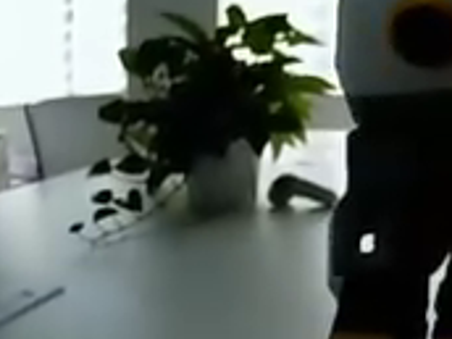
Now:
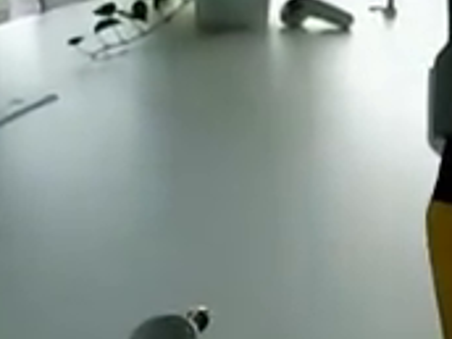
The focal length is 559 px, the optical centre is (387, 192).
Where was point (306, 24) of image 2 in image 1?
[292, 203]
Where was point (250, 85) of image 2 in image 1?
[243, 268]
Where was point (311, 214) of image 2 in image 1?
out of view
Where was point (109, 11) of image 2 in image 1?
[106, 199]
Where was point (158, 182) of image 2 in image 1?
out of view
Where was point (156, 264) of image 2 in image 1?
out of view
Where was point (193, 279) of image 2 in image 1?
out of view
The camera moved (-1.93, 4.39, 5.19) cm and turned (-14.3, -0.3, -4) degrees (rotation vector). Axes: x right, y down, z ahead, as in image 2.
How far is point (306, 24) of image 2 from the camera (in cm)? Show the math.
In image 1: (292, 203)
Lens distortion: too large to triangulate
Depth by eye ≈ 92.3 cm
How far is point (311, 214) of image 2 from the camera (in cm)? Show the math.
In image 1: out of view, so can't triangulate
Depth by eye ≈ 34.1 cm
